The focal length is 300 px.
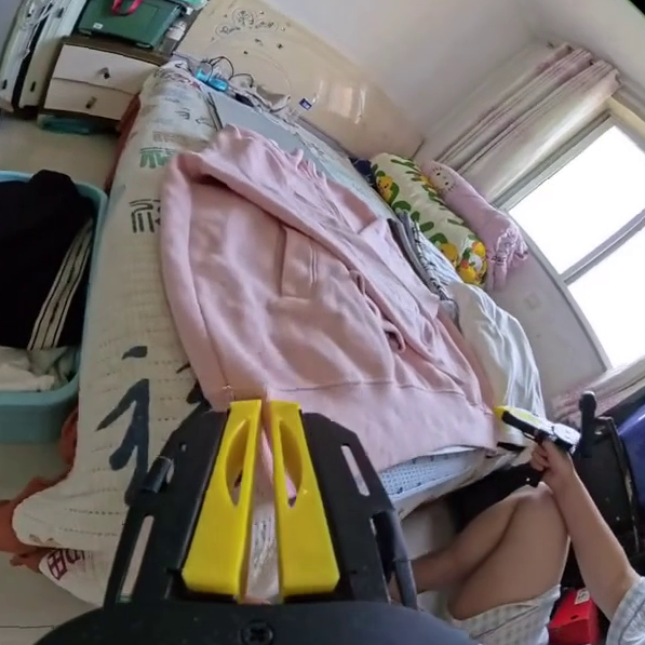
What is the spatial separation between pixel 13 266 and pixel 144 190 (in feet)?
0.813

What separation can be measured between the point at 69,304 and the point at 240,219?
316mm

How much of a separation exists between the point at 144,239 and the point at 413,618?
32.5 centimetres

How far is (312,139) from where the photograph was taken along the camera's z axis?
1708 mm

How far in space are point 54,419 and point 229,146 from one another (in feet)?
1.659

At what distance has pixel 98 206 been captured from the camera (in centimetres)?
52.5

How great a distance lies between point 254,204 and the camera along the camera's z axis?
353 mm

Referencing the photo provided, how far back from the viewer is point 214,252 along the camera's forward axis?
0.263 metres

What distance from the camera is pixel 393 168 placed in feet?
6.294

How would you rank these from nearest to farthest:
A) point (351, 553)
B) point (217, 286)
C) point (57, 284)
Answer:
1. point (351, 553)
2. point (217, 286)
3. point (57, 284)

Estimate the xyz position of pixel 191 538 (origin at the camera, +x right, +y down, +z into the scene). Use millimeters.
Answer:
(-31, 51, 55)

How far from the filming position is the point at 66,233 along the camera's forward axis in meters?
0.426

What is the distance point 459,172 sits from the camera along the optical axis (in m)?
2.210

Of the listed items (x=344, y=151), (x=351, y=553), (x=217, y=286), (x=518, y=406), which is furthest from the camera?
(x=344, y=151)

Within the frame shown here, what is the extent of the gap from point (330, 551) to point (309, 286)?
261 millimetres

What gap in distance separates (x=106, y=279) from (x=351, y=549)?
28.1 cm

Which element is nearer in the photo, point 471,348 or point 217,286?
point 217,286

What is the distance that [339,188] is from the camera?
31.33 inches

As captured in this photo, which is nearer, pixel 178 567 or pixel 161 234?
pixel 178 567

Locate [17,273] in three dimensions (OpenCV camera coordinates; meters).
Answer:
(-0.443, -0.108, 0.307)

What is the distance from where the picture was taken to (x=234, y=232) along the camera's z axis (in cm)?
29.9

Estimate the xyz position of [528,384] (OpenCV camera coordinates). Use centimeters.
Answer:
(54.6, 12.6, 69.6)

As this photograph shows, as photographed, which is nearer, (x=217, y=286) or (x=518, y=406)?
(x=217, y=286)
